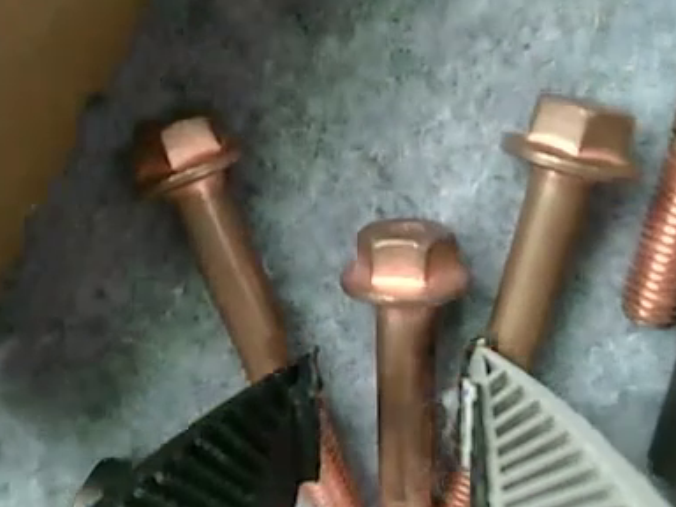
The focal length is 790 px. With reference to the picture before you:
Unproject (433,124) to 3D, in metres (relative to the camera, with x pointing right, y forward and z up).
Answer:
(0.015, 0.127, 0.021)

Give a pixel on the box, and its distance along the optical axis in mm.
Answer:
(7, 48), 98 mm

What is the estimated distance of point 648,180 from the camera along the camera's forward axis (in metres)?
0.124

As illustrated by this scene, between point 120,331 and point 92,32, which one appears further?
point 120,331

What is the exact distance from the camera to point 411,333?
0.401 ft

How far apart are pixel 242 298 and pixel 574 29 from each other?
0.219ft

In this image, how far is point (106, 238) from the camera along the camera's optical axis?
14.0 centimetres

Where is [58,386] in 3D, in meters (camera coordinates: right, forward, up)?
(-0.051, 0.147, -0.024)

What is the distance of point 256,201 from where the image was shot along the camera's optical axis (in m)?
0.134

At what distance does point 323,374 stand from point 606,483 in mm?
58

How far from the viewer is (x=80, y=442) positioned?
0.149 m

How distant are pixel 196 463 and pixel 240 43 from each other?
0.219 ft

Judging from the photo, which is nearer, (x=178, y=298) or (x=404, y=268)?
(x=404, y=268)

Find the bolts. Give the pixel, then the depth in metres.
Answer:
(227, 252), 0.127 metres

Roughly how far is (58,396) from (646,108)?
11.3cm

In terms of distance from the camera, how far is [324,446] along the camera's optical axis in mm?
135

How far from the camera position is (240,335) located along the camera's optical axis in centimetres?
13.0

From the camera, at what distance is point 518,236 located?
4.74 inches
